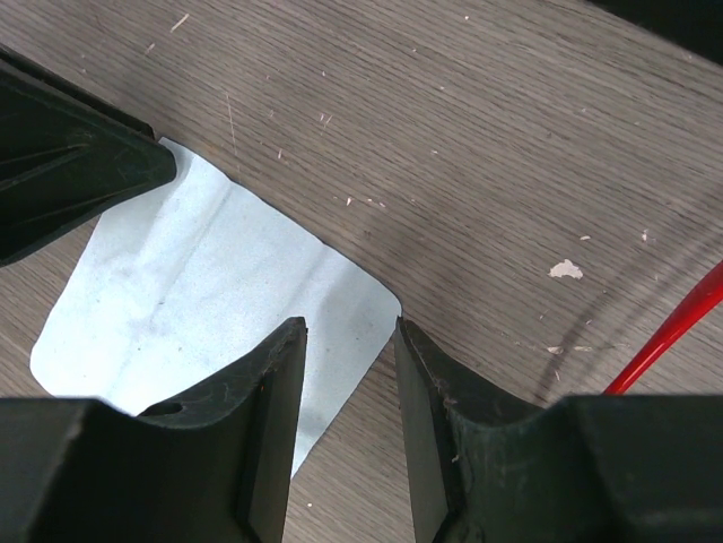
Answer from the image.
[request] Is the spot at pixel (60, 425) more in the foreground than the spot at pixel (671, 335)?
[reply] yes
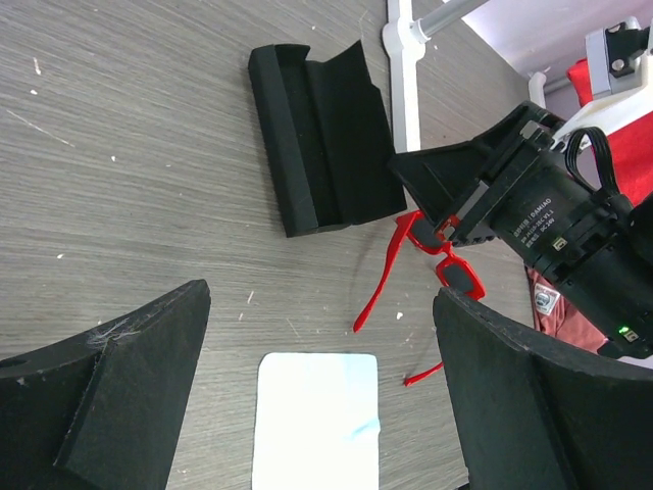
[request] Is the spot at pixel (239, 230) more in the foreground than the spot at pixel (167, 266)?
[reply] no
